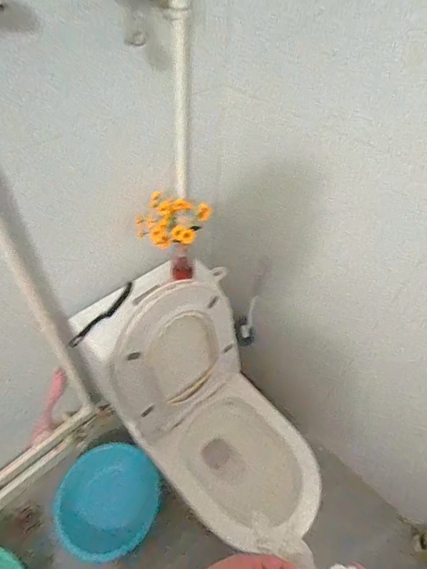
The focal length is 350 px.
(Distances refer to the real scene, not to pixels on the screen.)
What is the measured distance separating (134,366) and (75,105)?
1.856 feet

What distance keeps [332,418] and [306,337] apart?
339 millimetres

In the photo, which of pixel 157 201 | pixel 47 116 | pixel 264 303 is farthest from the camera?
pixel 264 303

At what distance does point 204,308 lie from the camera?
913 millimetres

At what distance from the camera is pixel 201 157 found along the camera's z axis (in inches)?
40.04

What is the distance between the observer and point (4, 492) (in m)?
1.092

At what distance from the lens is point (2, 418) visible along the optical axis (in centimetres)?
95.4

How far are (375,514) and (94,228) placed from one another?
4.496 ft

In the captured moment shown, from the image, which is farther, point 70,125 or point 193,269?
point 193,269

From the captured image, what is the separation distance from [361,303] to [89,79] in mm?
1101

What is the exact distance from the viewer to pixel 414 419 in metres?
1.279

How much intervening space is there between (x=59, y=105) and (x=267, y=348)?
3.485ft

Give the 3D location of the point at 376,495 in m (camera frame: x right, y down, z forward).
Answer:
(0.595, 0.773, 1.297)

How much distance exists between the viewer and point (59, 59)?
1.924 feet

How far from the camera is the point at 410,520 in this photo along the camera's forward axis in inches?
48.33

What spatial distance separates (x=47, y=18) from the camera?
53.1cm

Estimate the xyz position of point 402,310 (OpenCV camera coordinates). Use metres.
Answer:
(0.670, 0.091, 1.255)

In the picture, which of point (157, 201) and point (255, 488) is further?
point (255, 488)

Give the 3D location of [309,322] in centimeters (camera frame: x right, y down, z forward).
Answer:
(37.1, 14.7, 136.8)

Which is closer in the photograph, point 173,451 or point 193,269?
point 193,269

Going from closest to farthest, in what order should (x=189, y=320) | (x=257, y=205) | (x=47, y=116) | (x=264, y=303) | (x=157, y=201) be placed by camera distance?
(x=47, y=116) < (x=157, y=201) < (x=189, y=320) < (x=257, y=205) < (x=264, y=303)

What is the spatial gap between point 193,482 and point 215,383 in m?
0.404

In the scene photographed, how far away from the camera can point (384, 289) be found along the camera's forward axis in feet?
4.132
